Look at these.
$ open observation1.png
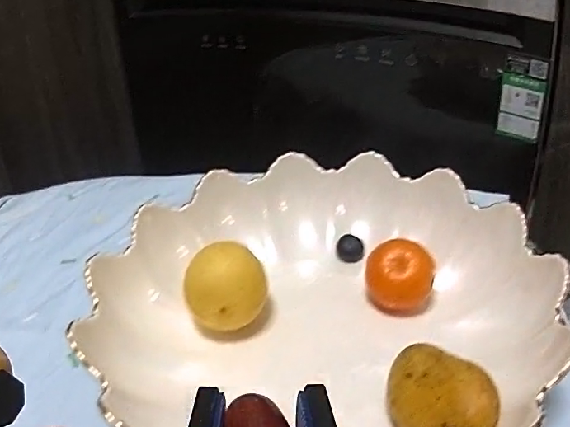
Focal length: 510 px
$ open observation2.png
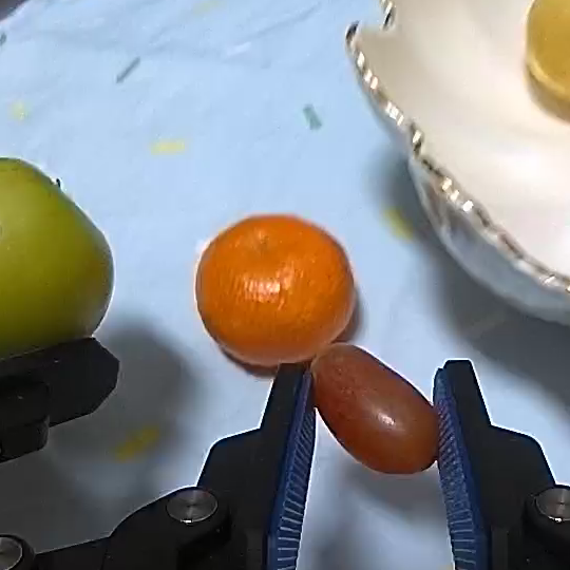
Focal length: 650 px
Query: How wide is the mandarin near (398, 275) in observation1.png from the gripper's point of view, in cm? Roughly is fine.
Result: ~5 centimeters
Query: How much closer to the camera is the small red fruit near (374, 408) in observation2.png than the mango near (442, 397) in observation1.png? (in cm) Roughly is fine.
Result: 11 centimeters
